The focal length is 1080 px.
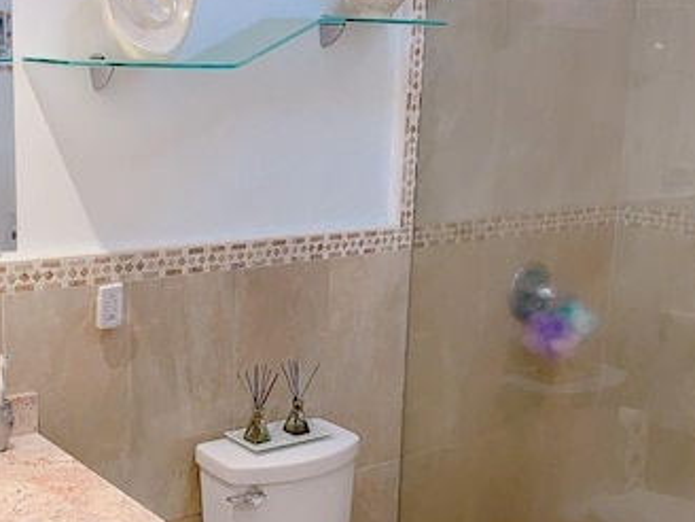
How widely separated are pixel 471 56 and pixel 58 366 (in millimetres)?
1321

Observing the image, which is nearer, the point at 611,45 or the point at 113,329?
the point at 113,329

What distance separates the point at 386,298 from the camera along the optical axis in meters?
2.76

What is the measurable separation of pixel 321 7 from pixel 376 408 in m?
1.01

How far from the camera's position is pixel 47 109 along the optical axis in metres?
2.09

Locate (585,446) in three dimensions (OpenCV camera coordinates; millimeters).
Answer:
(659, 519, 3074)

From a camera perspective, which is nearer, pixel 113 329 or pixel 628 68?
pixel 113 329

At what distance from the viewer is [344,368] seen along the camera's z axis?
2.69 m

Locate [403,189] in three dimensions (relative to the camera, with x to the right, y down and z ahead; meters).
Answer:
(0.14, -0.18, 2.75)

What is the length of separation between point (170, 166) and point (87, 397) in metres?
0.52

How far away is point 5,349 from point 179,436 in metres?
0.49

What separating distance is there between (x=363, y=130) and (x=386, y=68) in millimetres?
159

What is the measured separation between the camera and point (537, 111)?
2908 millimetres

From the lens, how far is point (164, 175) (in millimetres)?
2291

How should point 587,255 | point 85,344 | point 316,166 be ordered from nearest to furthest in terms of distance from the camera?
point 85,344 < point 316,166 < point 587,255

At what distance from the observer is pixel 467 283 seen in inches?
114

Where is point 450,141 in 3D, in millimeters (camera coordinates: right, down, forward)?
(256, -302, 2804)

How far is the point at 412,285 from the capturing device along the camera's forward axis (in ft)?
9.23

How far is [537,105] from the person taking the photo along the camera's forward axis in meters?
2.91

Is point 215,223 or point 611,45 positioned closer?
point 215,223

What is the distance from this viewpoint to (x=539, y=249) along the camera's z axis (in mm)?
2970

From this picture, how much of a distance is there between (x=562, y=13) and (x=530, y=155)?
36 centimetres

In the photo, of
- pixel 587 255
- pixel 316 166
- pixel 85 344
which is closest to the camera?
pixel 85 344
